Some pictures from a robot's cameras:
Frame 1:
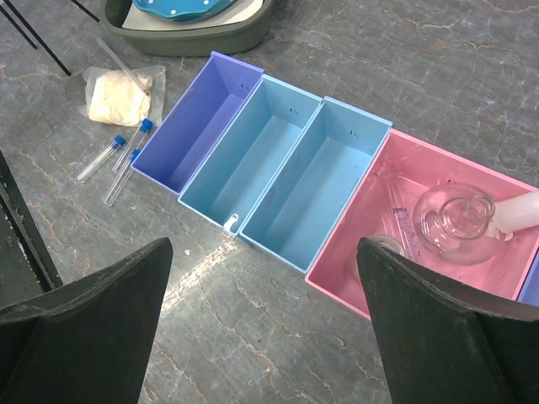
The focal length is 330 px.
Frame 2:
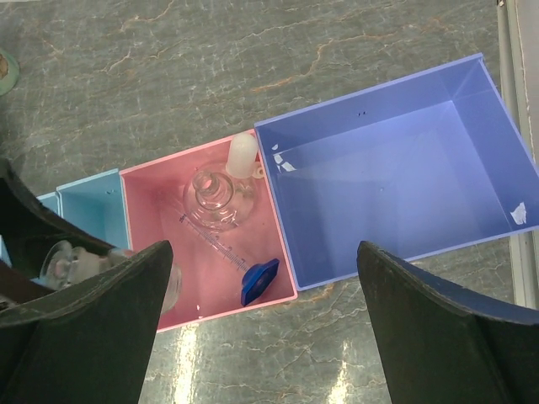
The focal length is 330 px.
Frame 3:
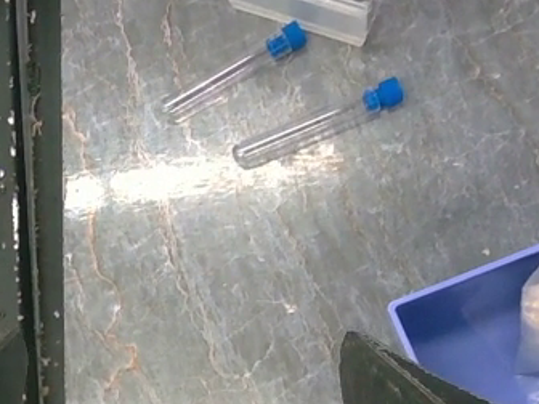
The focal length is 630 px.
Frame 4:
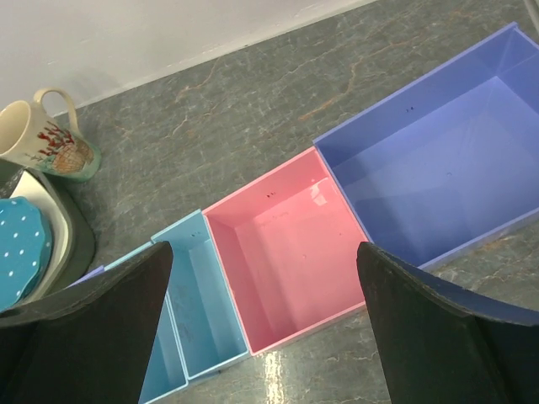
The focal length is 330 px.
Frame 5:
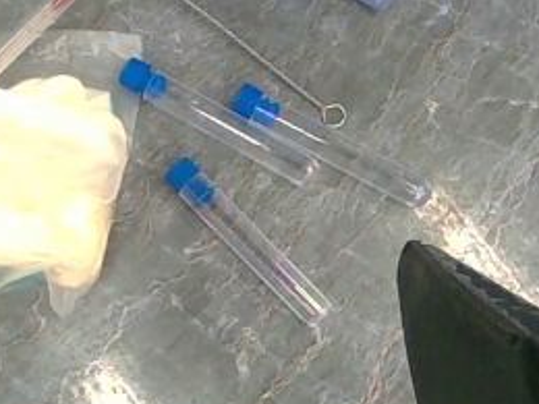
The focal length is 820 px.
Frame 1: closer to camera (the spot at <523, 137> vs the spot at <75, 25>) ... the spot at <523, 137>
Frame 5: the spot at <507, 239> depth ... 32.8 centimetres
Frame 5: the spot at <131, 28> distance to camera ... 33.5 centimetres
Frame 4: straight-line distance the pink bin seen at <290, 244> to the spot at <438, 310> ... 32.9 centimetres
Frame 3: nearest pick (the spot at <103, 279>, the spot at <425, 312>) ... the spot at <425, 312>
